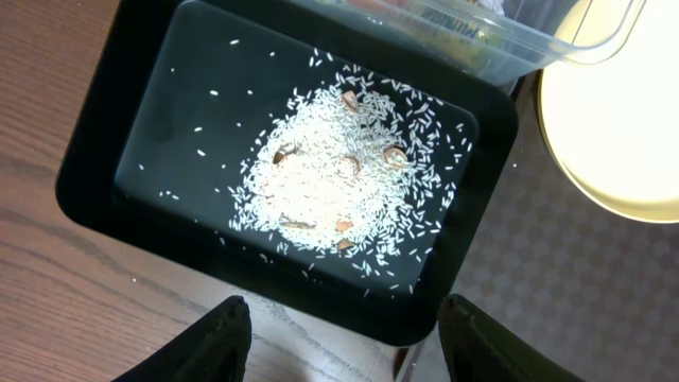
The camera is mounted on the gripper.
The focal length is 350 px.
<question>How far off are the gripper fingertips from the shallow black rectangular tray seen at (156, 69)? Answer in a sentence.</question>
<answer>Distance is 249 millimetres.</answer>
